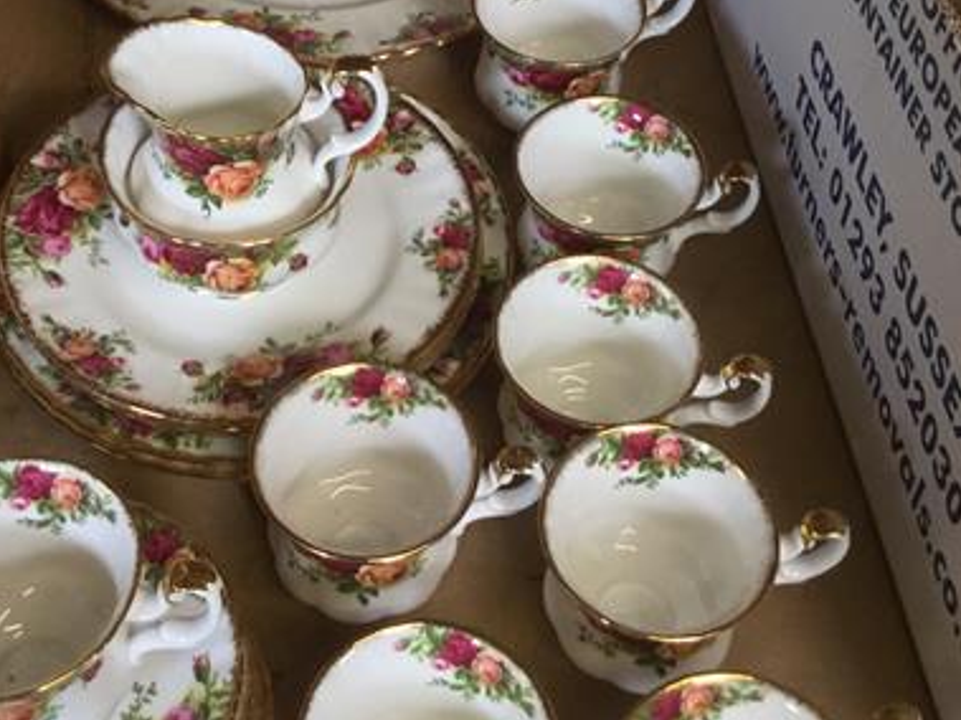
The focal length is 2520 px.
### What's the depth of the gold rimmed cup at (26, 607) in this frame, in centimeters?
93.1 cm

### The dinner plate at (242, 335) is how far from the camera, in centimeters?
103.2 cm

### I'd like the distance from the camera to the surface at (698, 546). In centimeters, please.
97.5 cm

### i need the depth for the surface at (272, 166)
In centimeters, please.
103.4 cm

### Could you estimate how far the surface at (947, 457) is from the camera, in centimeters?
95.0 cm

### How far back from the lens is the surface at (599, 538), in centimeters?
97.9 cm

